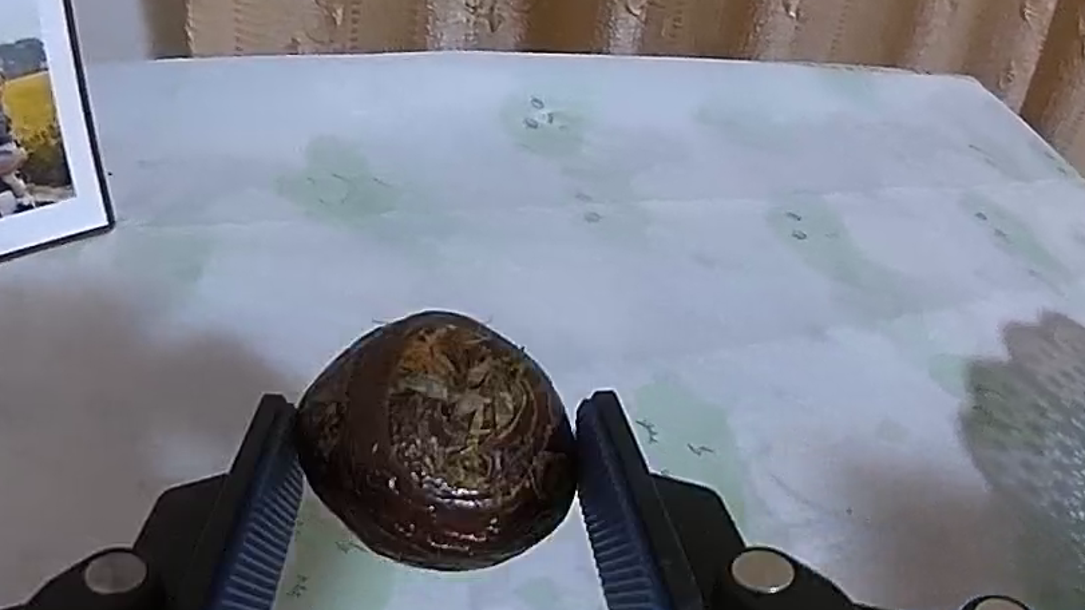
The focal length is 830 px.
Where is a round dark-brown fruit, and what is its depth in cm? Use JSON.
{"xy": [435, 435], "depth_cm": 10.5}
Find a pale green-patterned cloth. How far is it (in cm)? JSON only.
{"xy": [851, 302], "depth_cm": 32.5}
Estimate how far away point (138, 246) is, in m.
0.328
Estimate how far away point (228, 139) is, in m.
0.389
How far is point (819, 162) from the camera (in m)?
0.413
